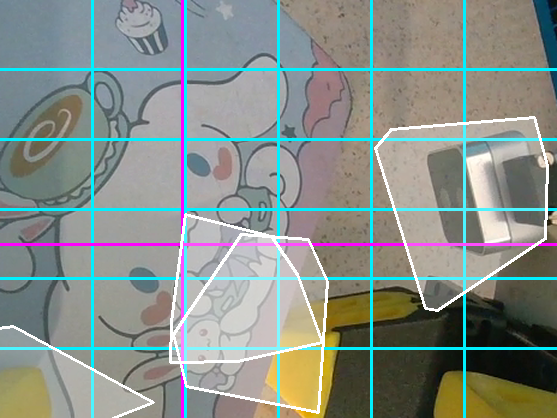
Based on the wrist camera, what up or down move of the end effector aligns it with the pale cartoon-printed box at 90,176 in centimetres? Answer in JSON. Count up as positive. {"up_cm": 3.3}
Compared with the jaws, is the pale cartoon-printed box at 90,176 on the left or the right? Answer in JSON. {"estimate": "left"}
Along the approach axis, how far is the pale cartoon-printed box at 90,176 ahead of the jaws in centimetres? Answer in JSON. {"estimate_cm": 3.5}
